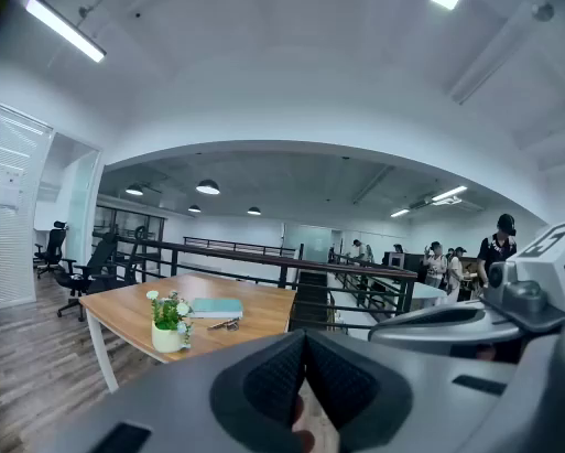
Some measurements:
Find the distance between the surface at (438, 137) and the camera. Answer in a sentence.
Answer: Seen from the camera, the surface at (438, 137) lies at a depth of 125 centimetres.
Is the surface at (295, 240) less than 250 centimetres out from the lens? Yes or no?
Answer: no
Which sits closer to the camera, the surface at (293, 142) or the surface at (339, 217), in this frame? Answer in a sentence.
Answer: Of the surface at (293, 142) and the surface at (339, 217), the shallower in depth is the surface at (293, 142).
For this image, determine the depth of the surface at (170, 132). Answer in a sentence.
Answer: The surface at (170, 132) appears at a camera distance of 187 centimetres.
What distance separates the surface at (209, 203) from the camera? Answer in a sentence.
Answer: The surface at (209, 203) has a depth from the camera of 655 centimetres.
